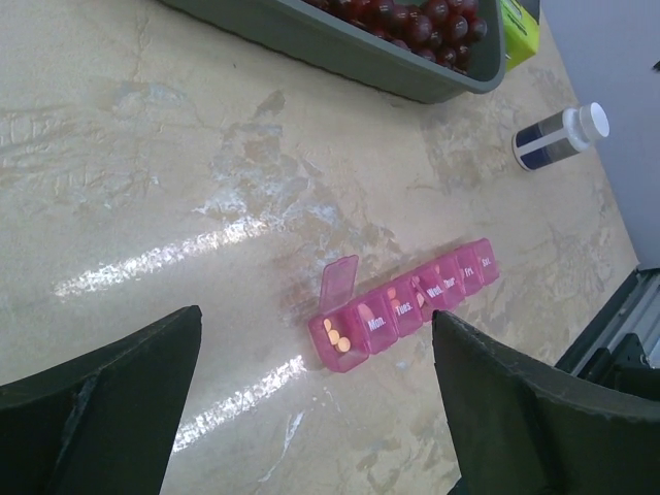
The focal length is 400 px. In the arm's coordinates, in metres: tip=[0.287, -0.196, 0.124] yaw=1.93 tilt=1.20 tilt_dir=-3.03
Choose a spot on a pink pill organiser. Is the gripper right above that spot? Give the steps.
Pink pill organiser: pixel (407, 305)
Where the gripper would land: (221, 336)
Gap right in the image ~ 0.130 m
Gap up in the image ~ 0.026 m
Image right, in the arm's axes = (cos(yaw), sin(yaw)) = (cos(1.93), sin(1.93)) = (-0.352, 0.936)
Image up, in the arm's axes = (-sin(yaw), cos(yaw)) = (-0.936, -0.352)
Move = gap right * image right + gap up * image up = 0.130 * (-0.352, 0.936) + 0.026 * (-0.936, -0.352) = (-0.070, 0.113) m
Goal = tip + move = (0.287, -0.196) + (-0.070, 0.113) = (0.217, -0.083) m
Length of the move = sqrt((-0.070)**2 + 0.113**2) = 0.133 m
Lined up (within 0.02 m)? 0.133 >= 0.02, so no
